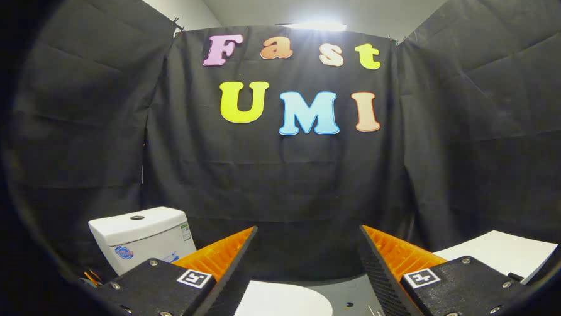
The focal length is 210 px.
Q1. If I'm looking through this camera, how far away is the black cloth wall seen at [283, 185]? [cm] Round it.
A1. 111 cm

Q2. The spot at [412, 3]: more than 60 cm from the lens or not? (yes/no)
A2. Yes

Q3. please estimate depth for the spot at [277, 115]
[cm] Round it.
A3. 119 cm

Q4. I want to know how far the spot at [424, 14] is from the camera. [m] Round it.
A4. 1.46 m

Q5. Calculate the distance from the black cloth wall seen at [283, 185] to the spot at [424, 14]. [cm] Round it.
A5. 282 cm

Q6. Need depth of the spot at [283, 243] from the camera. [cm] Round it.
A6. 109 cm

